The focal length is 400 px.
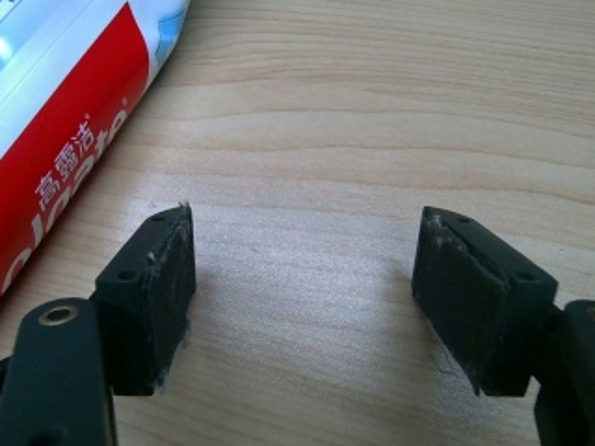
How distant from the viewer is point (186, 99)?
5.42 inches

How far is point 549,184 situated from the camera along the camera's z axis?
5.08 inches

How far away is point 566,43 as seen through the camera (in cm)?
16.3

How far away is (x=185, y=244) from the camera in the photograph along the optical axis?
87 mm

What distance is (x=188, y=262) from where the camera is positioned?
0.089 metres

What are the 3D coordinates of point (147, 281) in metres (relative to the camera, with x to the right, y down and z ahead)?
(-0.025, 0.010, 0.065)

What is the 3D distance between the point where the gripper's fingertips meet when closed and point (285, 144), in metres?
0.039

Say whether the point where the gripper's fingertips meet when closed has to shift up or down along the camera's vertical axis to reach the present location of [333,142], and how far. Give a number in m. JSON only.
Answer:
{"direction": "up", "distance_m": 0.035}

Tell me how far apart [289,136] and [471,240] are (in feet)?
0.236

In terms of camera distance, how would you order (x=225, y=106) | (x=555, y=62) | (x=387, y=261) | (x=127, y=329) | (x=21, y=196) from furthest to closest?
(x=555, y=62), (x=225, y=106), (x=387, y=261), (x=21, y=196), (x=127, y=329)

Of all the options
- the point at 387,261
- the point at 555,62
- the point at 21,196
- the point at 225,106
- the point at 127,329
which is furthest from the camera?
the point at 555,62

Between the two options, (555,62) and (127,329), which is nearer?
(127,329)

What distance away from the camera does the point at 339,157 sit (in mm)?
129

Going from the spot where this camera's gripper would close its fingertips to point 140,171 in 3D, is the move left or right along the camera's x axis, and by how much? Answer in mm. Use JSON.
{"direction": "left", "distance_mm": 50}

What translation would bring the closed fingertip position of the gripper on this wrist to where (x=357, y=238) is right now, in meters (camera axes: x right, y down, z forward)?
(0.015, -0.004, 0.003)

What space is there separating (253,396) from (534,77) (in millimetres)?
147

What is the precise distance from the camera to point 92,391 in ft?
0.155

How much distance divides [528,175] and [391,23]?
0.081 m

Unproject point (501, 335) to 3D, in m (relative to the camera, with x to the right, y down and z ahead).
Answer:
(0.033, 0.018, 0.068)

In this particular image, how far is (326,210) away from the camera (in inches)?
4.71

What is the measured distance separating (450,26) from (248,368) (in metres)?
0.151

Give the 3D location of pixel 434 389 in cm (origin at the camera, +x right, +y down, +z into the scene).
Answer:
(3.2, 4.0, 9.8)

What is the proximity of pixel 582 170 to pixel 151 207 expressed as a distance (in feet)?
0.441

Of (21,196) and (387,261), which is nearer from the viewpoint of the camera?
(21,196)

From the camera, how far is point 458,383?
99 millimetres

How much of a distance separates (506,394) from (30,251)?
0.357ft
